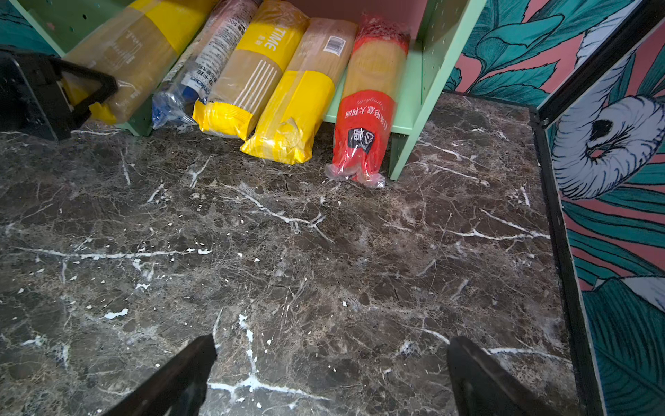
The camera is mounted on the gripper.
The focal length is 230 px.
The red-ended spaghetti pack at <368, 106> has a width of 2.7 in.
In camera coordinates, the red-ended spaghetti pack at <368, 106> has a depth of 10.5 in.
